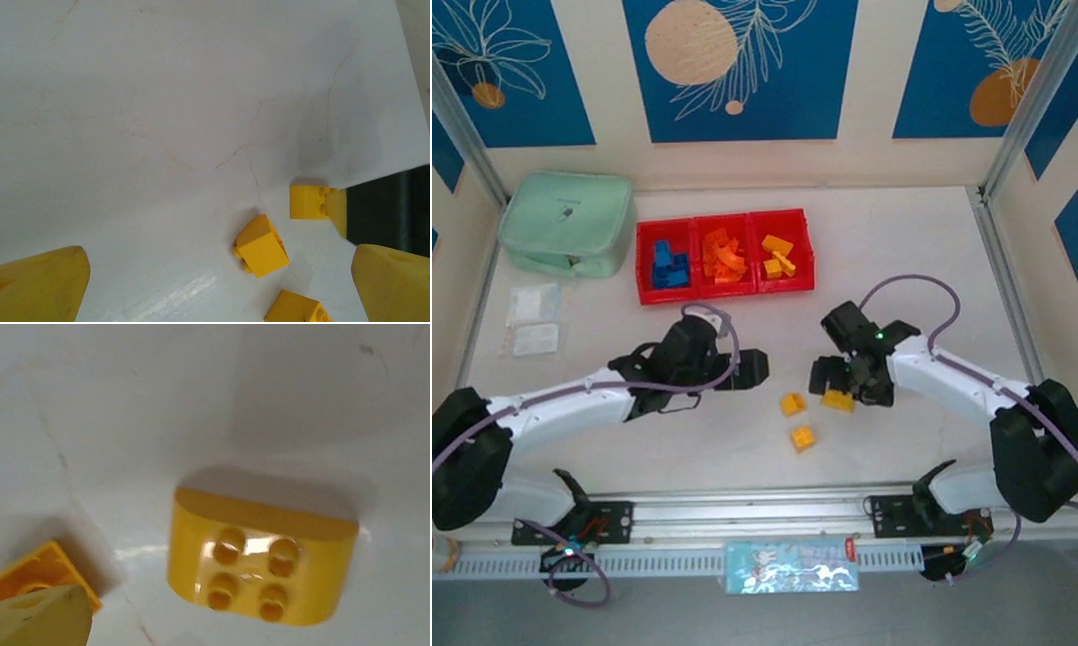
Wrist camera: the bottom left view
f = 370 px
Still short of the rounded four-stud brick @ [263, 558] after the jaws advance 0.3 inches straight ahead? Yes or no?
yes
